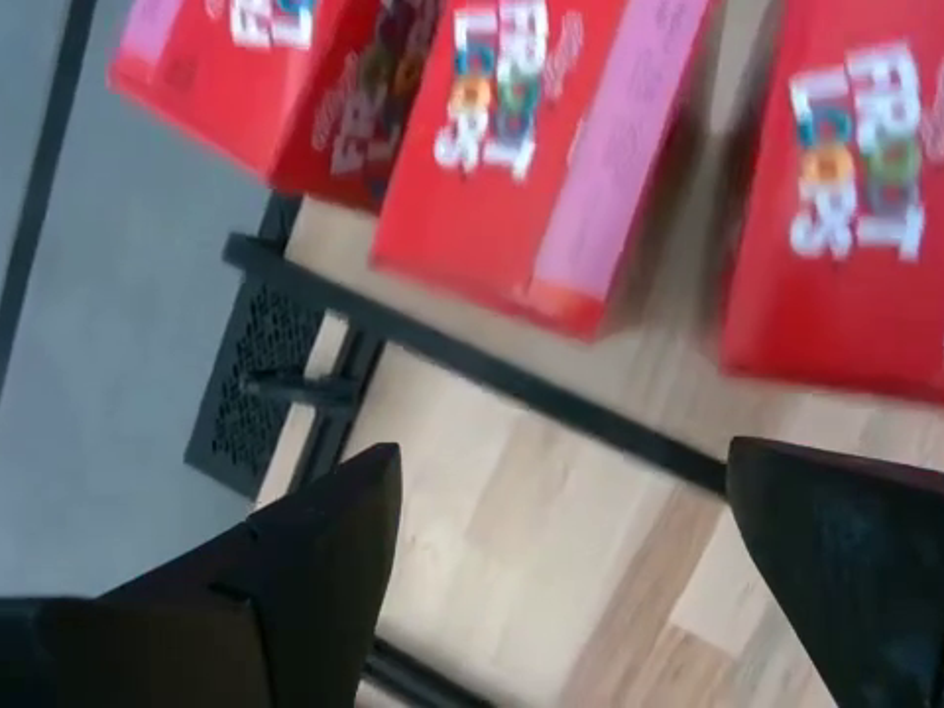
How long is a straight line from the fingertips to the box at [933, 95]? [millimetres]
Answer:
79 millimeters.
